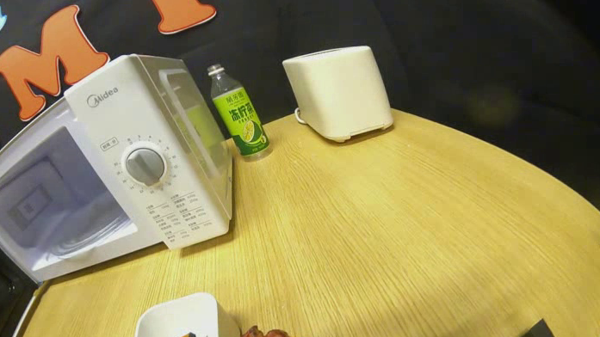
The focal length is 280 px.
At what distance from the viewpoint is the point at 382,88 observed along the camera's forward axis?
0.404 m

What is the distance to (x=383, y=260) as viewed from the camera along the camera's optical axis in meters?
0.212

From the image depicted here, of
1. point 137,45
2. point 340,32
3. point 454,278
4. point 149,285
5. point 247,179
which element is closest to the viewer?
point 454,278

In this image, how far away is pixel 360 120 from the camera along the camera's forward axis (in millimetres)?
418

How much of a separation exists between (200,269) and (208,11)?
2.267 feet

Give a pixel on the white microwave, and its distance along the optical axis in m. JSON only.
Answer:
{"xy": [147, 159], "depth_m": 0.231}

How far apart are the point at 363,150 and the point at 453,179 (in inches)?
6.22

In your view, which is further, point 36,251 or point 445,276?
point 36,251

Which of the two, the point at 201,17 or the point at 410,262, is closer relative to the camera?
the point at 410,262

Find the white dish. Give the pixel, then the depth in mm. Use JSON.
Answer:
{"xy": [177, 327], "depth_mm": 155}

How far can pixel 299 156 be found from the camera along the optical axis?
17.98 inches

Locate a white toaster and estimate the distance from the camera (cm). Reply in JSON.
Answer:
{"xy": [339, 90], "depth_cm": 39.4}

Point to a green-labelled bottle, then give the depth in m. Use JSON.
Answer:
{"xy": [238, 120], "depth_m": 0.472}

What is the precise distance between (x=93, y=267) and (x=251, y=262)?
297mm

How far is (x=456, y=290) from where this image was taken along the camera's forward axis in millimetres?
161

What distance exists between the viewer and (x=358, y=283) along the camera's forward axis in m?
0.197

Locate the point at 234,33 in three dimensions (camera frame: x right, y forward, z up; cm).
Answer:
(-14.0, 62.6, 41.1)

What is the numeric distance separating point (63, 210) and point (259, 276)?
21.04 inches

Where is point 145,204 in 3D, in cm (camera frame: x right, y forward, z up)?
(-16.1, 25.3, -3.9)

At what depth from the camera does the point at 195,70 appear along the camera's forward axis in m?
0.637

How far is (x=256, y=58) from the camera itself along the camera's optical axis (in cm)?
67.0
